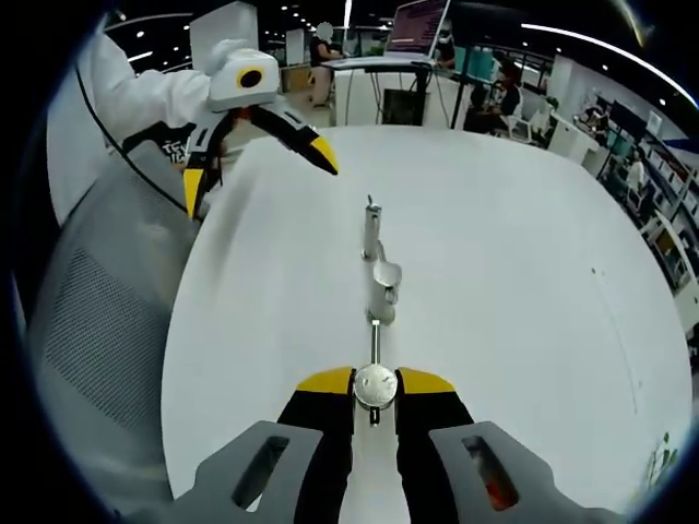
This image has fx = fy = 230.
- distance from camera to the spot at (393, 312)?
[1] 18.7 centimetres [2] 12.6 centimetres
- 1
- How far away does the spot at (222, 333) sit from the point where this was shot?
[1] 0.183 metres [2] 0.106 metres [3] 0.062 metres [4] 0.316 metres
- 1
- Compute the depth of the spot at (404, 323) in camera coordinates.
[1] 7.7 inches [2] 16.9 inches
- 1
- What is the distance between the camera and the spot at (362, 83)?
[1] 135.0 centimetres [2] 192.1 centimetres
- 1
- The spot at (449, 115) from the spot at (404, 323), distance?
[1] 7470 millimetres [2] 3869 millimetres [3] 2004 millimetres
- 3
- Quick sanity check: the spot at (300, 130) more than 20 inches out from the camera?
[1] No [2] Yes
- 1
